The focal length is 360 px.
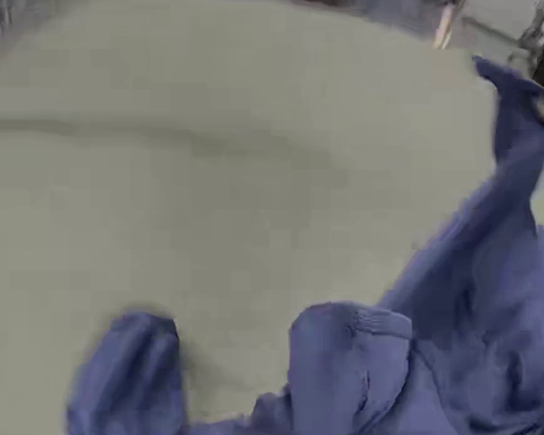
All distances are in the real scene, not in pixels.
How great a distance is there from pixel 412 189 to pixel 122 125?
1.302 ft

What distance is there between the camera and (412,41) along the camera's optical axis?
1062 millimetres

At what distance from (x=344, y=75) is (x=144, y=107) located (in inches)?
15.57

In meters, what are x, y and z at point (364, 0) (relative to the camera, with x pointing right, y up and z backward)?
(1.117, 2.971, -4.221)

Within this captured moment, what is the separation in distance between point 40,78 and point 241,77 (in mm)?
372

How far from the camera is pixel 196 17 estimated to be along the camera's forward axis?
2.771ft

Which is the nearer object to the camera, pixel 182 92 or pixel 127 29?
pixel 182 92

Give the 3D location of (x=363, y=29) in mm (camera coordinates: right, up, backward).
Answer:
(265, 602, -1019)

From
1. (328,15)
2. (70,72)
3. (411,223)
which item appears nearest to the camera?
(411,223)

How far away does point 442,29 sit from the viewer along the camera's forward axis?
4.333 meters

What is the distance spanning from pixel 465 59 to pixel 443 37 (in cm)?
361.7

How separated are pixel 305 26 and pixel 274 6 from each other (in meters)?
0.221

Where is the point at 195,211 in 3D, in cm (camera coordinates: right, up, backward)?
(-8.0, 0.7, -37.2)

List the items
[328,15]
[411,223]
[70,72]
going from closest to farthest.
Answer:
1. [411,223]
2. [70,72]
3. [328,15]

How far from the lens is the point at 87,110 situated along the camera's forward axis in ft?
1.574

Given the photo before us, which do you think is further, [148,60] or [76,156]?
[148,60]

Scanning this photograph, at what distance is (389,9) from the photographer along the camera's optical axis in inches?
164.64

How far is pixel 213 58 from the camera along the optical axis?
64.5 cm

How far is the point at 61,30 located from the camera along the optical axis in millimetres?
750

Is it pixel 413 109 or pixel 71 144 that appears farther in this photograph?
pixel 413 109

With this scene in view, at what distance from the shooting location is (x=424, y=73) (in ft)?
2.698

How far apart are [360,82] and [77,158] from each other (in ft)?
1.708

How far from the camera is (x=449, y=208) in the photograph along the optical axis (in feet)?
1.452
